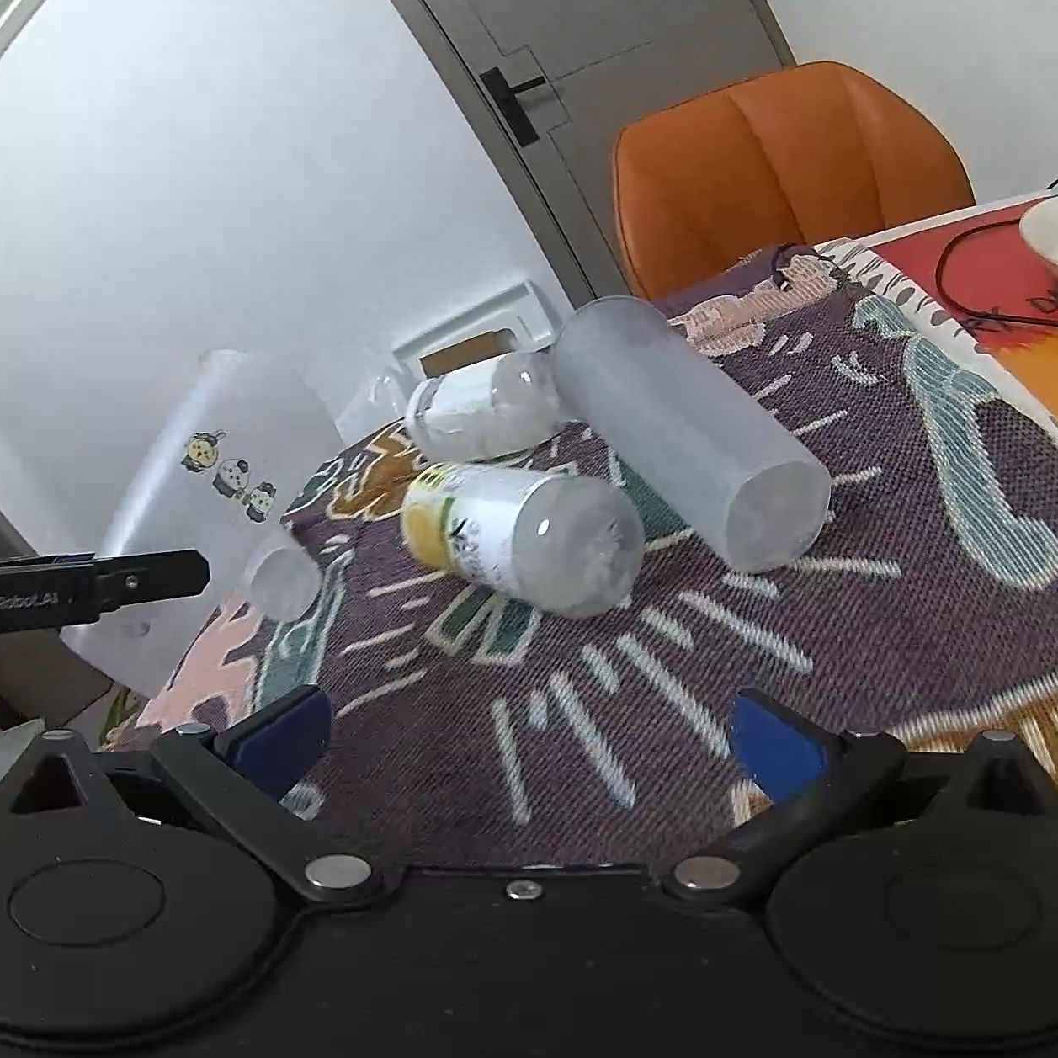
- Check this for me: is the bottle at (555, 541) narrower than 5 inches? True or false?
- true
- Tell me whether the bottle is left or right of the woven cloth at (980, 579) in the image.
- left
